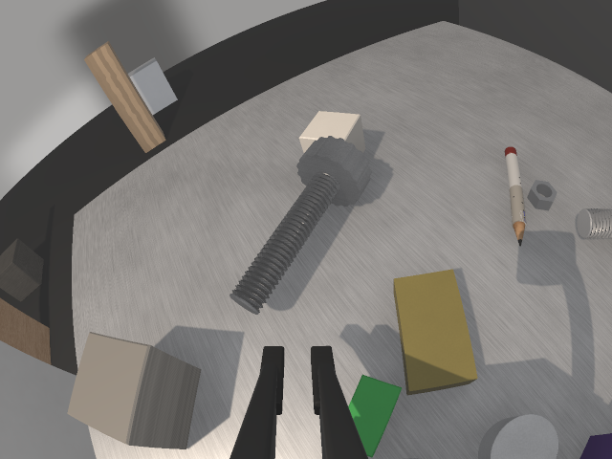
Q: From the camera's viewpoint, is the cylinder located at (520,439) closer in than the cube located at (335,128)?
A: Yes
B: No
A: A
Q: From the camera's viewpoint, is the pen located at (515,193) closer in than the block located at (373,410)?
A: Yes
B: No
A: B
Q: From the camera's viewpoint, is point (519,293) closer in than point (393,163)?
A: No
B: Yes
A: B
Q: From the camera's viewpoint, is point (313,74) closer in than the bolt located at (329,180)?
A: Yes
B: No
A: B
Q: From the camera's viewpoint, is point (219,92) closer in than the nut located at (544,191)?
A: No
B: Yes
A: A
